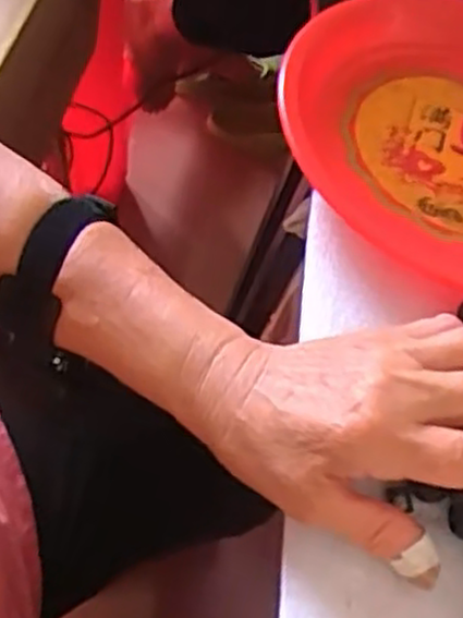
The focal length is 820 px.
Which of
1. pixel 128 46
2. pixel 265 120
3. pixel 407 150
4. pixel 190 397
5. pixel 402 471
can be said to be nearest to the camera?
pixel 402 471

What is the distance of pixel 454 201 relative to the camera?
1.539 ft

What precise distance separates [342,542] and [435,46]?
0.32 meters

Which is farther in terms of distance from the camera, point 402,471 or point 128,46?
point 128,46

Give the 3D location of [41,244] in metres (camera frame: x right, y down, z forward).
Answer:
(-0.091, -0.031, 0.392)

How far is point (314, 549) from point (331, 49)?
0.954ft

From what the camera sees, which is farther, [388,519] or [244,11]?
[244,11]

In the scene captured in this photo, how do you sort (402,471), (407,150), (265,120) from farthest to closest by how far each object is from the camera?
(265,120) → (407,150) → (402,471)

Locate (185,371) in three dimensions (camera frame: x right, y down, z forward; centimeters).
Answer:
(-2.1, 2.8, 37.4)

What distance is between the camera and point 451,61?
20.63 inches

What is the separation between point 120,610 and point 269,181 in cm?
71.8

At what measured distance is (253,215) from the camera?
1423 millimetres

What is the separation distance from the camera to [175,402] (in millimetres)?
377

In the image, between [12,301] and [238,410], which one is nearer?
[238,410]

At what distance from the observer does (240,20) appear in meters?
0.95

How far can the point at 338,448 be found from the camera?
1.099 feet

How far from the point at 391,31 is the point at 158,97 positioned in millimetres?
710

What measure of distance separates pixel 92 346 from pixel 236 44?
0.70 metres

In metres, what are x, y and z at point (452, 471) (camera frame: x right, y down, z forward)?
(0.087, 0.064, 0.333)

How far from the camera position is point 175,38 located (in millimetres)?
1117

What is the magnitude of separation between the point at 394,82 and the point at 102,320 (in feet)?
0.83

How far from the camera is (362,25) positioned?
0.50m

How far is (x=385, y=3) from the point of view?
51.4 cm
